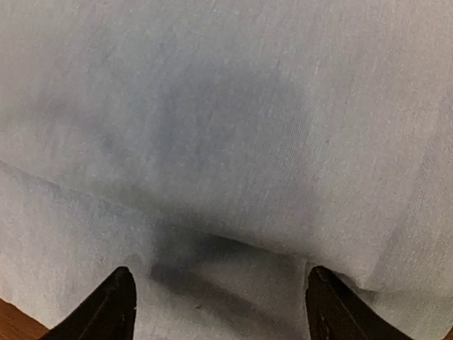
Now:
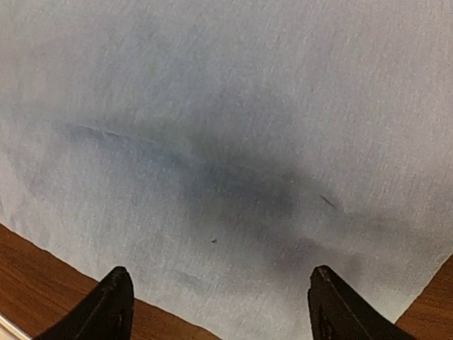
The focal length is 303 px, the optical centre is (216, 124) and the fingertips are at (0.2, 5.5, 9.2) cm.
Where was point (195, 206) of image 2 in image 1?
[173, 269]
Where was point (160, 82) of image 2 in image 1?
[115, 128]
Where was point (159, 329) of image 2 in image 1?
out of view
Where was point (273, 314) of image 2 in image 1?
out of view
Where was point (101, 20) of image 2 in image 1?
[48, 39]
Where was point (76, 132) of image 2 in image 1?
[28, 178]
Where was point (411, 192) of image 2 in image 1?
[443, 259]
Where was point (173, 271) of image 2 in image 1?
[152, 335]
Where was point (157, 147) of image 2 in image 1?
[122, 202]
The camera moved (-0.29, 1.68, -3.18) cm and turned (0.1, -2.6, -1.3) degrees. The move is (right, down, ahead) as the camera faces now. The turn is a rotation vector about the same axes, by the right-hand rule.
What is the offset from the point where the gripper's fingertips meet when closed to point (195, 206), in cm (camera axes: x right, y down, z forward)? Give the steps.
Match in image 1: (173, 269)
Lens distortion: too large to triangulate
Estimated depth ≈ 13.4 cm
Right of the camera = (x - centre x) * depth / focal length = (195 - 216) * 13.4 / 303 = -0.9 cm
Down from the camera = (y - centre y) * depth / focal length = (206 - 124) * 13.4 / 303 = 3.6 cm
From the fingertips = (right, down, depth) - fingertips = (-0.9, 3.6, 13.4) - (0.2, 5.5, 9.2) = (-1.1, -1.9, 4.2) cm
Between the fingers? no
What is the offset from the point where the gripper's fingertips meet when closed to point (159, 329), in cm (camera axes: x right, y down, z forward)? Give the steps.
Match in image 1: out of view, so can't triangulate
Estimated depth ≈ 14.0 cm
Right of the camera ≈ -3.2 cm
Down from the camera ≈ 11.5 cm
From the fingertips = (right, down, depth) - fingertips = (-3.2, 11.5, 14.0) - (0.2, 5.5, 9.2) = (-3.4, 6.0, 4.8) cm
Between the fingers? no
